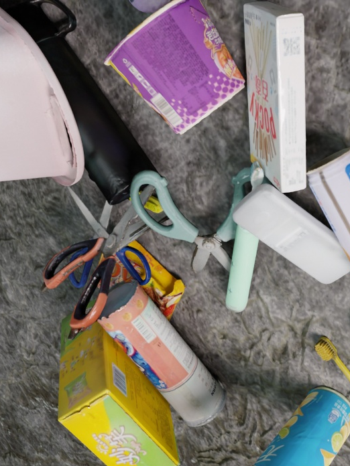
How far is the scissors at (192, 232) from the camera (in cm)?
67.8
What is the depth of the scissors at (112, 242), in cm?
74.9
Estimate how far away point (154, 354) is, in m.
0.76
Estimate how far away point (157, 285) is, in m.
0.81
